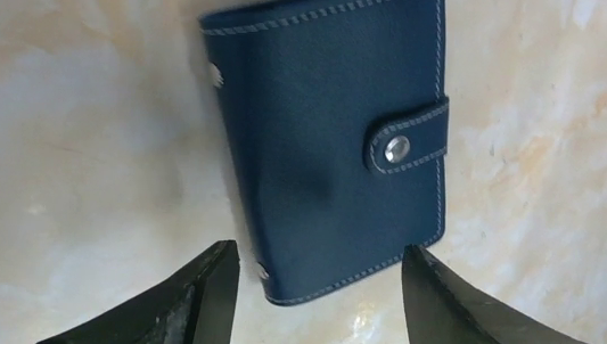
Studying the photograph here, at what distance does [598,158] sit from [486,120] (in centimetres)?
9.4

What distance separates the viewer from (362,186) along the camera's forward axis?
16.9 cm

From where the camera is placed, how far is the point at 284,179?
0.155 m

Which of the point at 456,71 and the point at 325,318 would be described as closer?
the point at 456,71

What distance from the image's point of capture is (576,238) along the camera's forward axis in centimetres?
28.1

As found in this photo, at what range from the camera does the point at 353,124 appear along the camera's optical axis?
0.513ft

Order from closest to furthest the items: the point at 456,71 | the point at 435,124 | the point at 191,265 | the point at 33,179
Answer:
the point at 191,265 → the point at 33,179 → the point at 435,124 → the point at 456,71

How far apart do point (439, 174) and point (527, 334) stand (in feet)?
0.362

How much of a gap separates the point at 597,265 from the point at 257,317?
0.765ft

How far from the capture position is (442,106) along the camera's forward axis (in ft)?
0.558

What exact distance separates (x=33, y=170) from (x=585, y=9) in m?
0.223

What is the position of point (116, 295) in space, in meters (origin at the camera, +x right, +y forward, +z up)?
(-0.063, 0.167, -0.042)

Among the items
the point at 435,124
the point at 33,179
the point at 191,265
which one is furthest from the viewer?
the point at 435,124

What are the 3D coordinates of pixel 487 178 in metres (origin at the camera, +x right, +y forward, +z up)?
(0.086, 0.226, -0.003)

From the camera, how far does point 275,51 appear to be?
13.6cm

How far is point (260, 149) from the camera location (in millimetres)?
148

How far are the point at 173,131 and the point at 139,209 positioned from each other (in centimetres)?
2.8

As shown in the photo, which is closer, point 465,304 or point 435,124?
point 465,304

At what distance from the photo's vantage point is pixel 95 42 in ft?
0.444

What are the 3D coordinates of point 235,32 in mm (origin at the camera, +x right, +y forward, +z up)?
(-18, 133, 37)

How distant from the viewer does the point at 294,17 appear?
0.134m

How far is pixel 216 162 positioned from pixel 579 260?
0.794 ft

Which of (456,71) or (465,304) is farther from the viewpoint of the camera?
(456,71)
